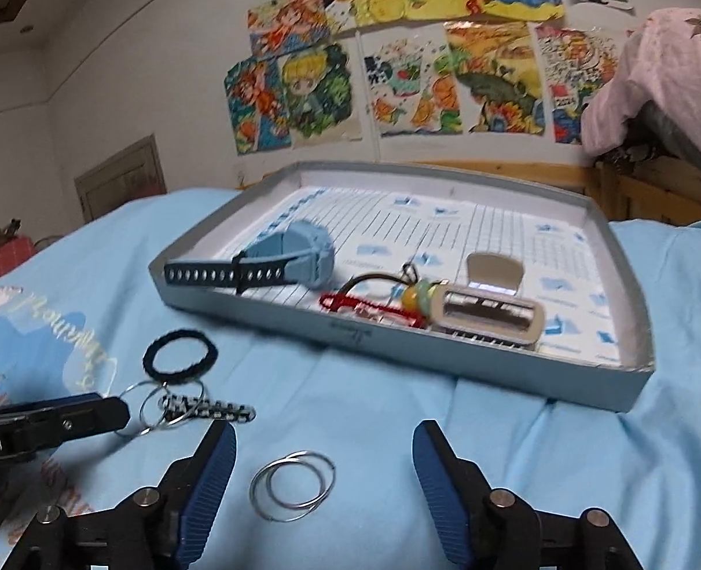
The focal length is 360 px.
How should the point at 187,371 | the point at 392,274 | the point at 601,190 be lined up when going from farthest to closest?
the point at 601,190 > the point at 392,274 > the point at 187,371

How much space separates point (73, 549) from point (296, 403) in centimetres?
13.8

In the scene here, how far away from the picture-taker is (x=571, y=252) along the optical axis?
27.2 centimetres

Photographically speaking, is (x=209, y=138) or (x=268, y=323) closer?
(x=268, y=323)

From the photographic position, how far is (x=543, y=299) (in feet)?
0.730

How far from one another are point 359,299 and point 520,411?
0.384 feet

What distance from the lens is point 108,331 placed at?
0.802 feet

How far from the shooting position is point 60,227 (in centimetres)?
186.1

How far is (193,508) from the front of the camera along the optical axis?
6.5cm

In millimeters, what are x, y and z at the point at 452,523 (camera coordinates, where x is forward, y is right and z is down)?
(70, 27, 57)

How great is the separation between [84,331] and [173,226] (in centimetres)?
15.5

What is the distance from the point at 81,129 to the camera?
155.6cm

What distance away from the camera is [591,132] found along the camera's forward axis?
27.13 inches

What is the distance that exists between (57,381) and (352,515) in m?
0.235

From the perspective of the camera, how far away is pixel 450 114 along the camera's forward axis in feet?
3.129

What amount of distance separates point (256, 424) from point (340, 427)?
0.044 m

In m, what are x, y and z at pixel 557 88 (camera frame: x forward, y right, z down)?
(0.788, 0.599, -0.587)

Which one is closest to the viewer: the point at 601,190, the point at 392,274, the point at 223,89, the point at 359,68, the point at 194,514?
the point at 194,514

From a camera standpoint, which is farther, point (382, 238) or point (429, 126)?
point (429, 126)

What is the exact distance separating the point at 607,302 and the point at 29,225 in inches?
107.08

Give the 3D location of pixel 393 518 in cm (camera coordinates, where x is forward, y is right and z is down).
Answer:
(10.8, 1.7, 8.2)

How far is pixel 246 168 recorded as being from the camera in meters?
1.285
